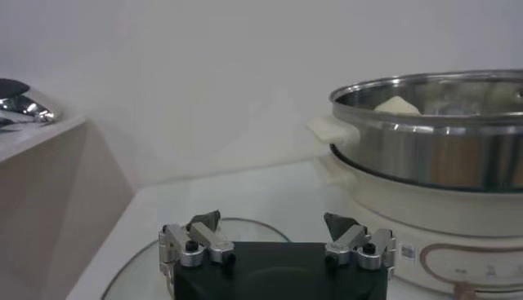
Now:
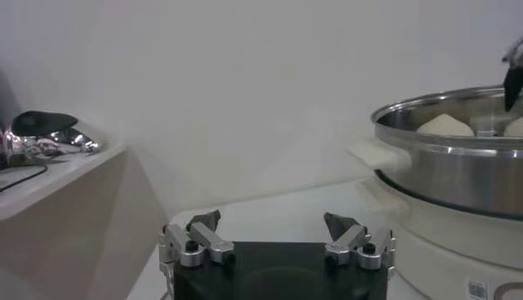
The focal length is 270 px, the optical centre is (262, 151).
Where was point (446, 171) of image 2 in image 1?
[388, 146]
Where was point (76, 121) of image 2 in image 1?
[27, 88]
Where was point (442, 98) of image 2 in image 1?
[396, 81]
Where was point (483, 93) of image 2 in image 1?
[432, 79]
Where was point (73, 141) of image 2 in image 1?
[26, 110]
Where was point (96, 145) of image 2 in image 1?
[51, 115]
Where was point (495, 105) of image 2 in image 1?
[441, 90]
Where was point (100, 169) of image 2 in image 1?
[58, 142]
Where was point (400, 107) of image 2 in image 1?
[357, 88]
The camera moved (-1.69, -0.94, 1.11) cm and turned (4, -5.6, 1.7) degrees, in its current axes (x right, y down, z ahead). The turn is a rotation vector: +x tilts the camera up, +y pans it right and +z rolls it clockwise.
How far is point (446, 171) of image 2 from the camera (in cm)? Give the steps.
In image 1: (388, 146)
Lens distortion: small
Corrected for the turn = (388, 146) rotated by (-4, 5.6, -1.7) degrees = (422, 161)
Parallax in x = 422 − 446 = -24 px
Pixels from centre = 422 − 262 = 160 px
Depth = (focal length × move right − pixels from centre × move ahead) / parallax = (270 × (-1.69) − 160 × 1.11) / (-24) = (-456.3 − 177.6) / (-24) = -633.9 / (-24) = 26.4 cm
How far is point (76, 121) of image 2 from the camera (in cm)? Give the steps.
In image 1: (27, 88)
Lens distortion: small
Corrected for the turn = (27, 88) rotated by (-4, 5.6, -1.7) degrees = (71, 117)
Parallax in x = 71 − 76 = -5 px, too small to triangulate
Depth by eye ≈ 59.2 cm
